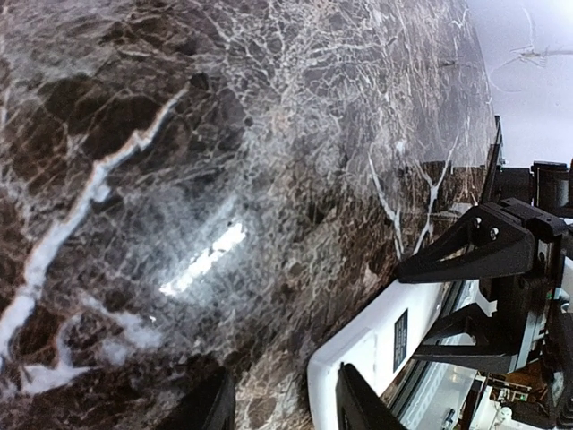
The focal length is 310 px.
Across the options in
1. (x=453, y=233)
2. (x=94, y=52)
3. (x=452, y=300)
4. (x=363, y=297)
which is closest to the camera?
(x=94, y=52)

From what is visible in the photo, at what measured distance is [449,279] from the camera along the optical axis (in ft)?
0.483

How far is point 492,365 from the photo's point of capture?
0.492 ft

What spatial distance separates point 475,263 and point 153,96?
16.2 cm

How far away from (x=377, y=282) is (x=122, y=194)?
0.445 feet

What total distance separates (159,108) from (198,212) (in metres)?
0.031

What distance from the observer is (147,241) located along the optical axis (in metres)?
0.076

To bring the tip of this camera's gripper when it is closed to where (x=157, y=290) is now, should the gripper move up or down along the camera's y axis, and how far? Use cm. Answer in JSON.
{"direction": "up", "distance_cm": 3.4}

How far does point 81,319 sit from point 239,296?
0.050 meters

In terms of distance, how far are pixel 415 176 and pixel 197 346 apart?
165 mm

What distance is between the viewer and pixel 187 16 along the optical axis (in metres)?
0.076

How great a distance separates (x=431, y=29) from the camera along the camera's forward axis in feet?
0.712

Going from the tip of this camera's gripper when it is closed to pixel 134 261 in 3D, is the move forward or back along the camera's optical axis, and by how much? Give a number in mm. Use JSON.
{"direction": "back", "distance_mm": 19}

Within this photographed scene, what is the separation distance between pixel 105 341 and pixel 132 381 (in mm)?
15

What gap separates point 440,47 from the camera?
0.230 m

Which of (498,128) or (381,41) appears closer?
(381,41)

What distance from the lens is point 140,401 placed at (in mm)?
74

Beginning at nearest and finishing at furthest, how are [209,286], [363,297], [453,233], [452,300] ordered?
[209,286], [363,297], [453,233], [452,300]

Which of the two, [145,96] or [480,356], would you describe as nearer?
[145,96]

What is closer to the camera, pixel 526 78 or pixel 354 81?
pixel 354 81

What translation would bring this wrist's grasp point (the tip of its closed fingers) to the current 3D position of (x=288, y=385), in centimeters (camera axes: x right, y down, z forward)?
(0.2, 1.8, 2.5)

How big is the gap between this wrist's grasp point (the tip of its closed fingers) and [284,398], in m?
0.034

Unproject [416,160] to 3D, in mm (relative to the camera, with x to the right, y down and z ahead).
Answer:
(91, -37, 187)

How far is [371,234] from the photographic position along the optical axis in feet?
0.494

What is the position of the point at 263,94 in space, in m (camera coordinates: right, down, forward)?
(-0.005, -0.041, 0.098)

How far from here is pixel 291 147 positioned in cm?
10.9

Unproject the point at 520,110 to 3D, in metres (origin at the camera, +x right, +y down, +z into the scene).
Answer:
(0.503, -0.219, 0.476)
